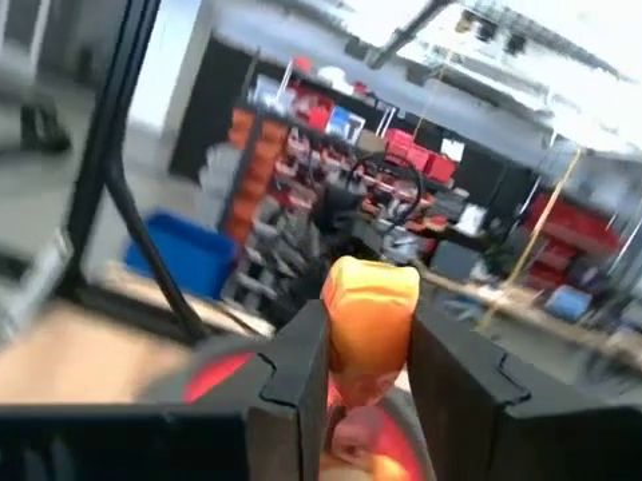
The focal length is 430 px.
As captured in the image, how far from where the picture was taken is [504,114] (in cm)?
465.6

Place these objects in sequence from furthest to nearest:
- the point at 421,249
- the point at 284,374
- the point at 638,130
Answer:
the point at 638,130
the point at 421,249
the point at 284,374

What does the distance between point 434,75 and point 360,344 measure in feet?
16.501

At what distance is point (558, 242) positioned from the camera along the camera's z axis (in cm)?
471.0

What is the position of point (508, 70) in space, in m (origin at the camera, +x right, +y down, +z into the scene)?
(1.891, -1.717, 4.319)

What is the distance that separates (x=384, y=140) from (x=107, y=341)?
1.847m

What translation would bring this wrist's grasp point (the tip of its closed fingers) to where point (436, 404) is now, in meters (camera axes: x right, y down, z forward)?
(0.011, 0.011, -0.029)

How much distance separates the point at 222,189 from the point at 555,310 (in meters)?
2.178

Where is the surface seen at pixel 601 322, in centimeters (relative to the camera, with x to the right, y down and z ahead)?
(173.6, 51.0, 264.5)

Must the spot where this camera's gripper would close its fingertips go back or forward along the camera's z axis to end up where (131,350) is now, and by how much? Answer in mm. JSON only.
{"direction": "forward", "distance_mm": 532}

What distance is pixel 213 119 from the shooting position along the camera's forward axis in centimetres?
440.0

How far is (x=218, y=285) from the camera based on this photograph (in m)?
2.354

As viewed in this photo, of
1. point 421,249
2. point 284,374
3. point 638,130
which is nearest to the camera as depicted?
point 284,374

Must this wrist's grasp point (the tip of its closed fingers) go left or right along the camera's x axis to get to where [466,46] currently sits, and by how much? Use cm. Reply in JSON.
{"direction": "right", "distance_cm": 147.5}

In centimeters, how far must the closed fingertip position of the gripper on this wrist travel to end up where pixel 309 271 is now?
42.4

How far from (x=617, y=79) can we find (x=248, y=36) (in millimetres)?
3664

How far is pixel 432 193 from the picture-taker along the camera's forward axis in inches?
91.05

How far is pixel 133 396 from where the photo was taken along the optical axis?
559 mm

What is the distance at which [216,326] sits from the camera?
75.8 centimetres

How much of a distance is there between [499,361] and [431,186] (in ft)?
7.569

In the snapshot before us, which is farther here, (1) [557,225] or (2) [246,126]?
(1) [557,225]

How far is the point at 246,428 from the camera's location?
0.112ft

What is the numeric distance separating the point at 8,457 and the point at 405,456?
0.354 m

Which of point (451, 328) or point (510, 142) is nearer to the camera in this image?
point (451, 328)

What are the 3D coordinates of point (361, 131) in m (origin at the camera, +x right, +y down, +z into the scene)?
(0.212, -0.566, 2.245)

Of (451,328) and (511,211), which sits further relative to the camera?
(511,211)

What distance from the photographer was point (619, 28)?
3.482 m
